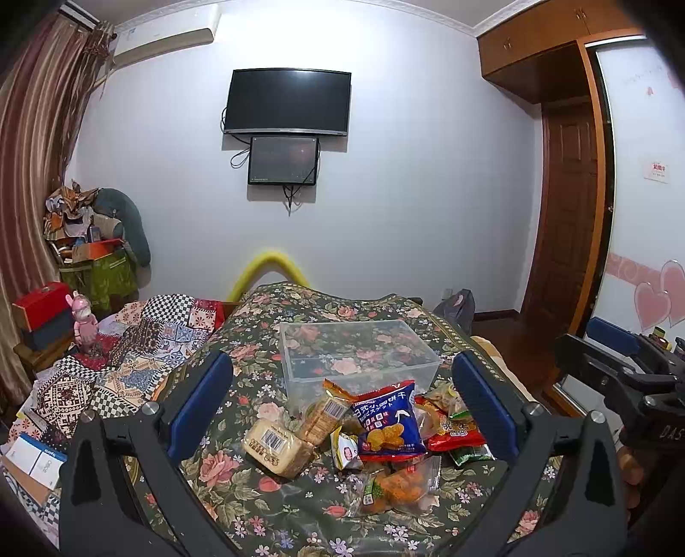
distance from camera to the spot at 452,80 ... 139 cm.
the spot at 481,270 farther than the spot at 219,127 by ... 62 cm.
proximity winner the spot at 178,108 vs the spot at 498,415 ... The spot at 498,415.
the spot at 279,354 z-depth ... 49 cm.
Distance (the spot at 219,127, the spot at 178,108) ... 36 cm.
